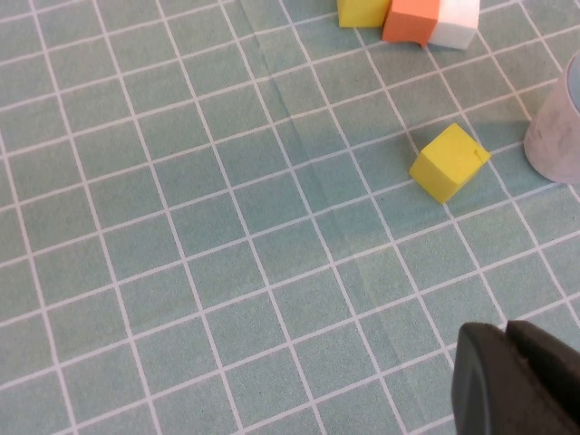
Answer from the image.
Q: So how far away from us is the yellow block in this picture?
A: The photo places the yellow block at a depth of 376mm.
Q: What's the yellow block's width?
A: The real-world width of the yellow block is close to 48mm.
